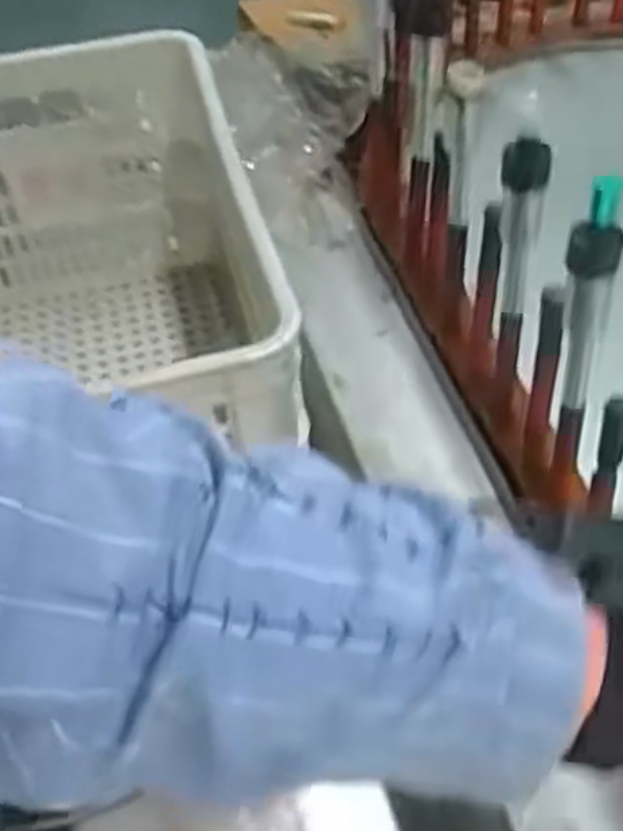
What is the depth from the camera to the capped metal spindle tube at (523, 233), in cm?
66.0
